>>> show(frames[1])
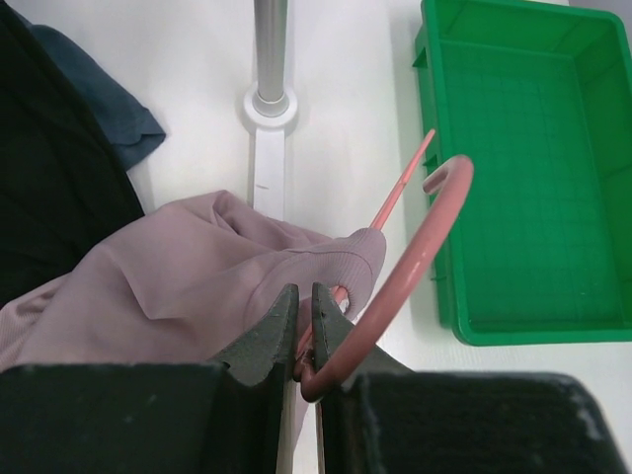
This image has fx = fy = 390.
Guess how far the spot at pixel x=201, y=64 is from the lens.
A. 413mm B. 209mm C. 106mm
A
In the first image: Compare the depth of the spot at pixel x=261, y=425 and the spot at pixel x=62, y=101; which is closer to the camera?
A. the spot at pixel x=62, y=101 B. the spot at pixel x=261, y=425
B
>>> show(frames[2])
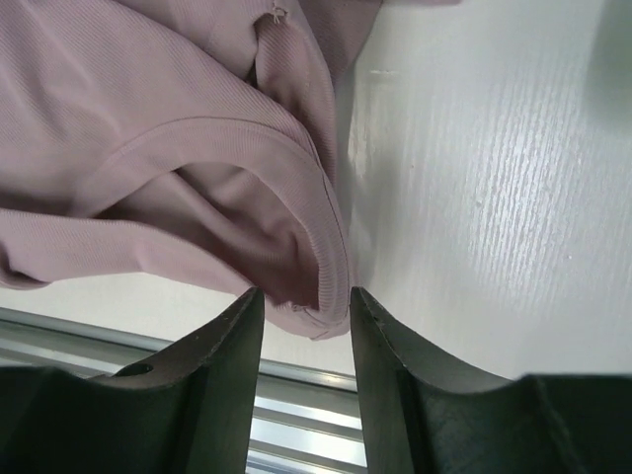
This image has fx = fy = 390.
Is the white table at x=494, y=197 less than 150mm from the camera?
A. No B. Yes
A
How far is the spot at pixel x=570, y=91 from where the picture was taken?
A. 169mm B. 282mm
A
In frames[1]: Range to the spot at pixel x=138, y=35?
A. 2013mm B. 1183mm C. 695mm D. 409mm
D
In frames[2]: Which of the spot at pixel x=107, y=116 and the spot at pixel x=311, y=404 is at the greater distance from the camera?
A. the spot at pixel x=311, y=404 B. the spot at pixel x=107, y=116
A
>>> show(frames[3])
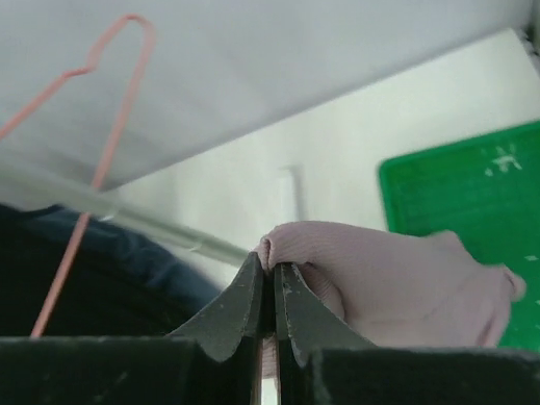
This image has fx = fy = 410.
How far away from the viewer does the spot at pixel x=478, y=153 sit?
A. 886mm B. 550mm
B
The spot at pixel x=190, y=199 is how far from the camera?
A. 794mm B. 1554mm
A
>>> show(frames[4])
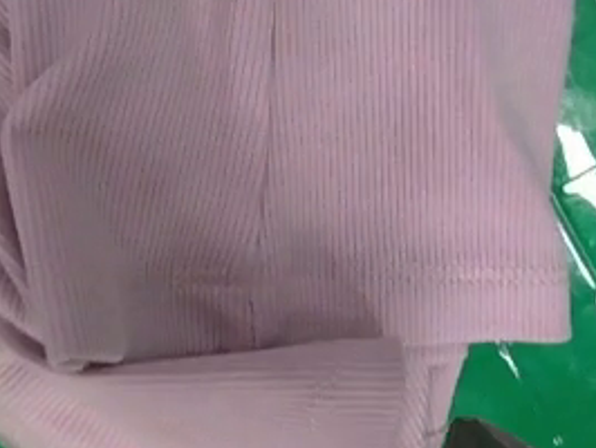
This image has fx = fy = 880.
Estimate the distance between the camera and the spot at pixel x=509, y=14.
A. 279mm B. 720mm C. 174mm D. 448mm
C
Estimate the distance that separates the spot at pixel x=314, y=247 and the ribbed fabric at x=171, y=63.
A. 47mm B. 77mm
A
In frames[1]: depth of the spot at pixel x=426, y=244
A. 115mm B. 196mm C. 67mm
C
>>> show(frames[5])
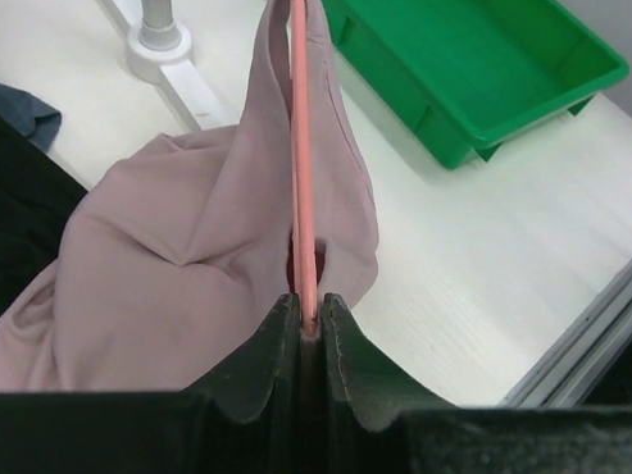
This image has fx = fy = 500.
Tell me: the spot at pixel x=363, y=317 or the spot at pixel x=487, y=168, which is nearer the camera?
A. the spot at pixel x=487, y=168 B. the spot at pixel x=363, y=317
B
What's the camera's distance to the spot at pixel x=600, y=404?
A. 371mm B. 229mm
A
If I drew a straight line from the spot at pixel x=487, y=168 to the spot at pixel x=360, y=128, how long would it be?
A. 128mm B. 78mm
A
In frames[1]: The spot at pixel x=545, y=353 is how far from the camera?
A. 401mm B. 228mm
A
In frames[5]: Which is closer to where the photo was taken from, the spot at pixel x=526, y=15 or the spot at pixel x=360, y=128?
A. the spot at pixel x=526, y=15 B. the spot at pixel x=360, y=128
B
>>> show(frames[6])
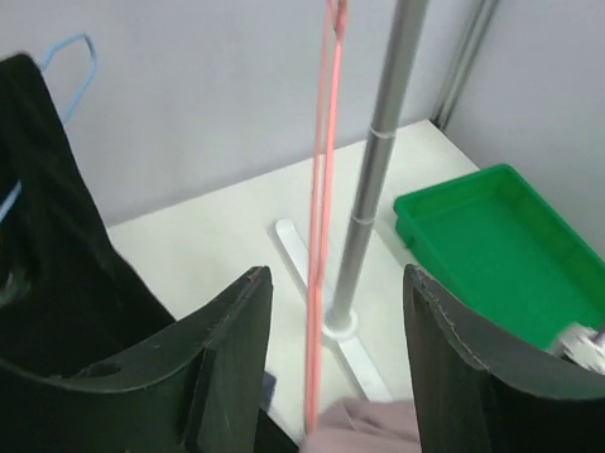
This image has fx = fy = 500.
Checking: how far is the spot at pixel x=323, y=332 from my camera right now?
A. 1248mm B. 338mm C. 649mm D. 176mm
C
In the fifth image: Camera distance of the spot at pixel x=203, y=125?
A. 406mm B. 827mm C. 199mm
A
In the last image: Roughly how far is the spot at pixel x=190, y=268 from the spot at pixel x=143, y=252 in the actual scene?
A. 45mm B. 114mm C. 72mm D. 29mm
C
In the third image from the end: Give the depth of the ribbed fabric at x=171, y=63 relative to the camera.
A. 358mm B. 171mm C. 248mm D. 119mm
B
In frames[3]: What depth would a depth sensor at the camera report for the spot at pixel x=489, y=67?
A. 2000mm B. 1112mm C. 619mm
C
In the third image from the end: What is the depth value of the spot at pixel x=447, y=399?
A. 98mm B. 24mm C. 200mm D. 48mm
C
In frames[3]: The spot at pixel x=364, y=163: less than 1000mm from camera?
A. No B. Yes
B
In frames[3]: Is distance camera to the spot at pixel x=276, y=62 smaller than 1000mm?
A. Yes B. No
A
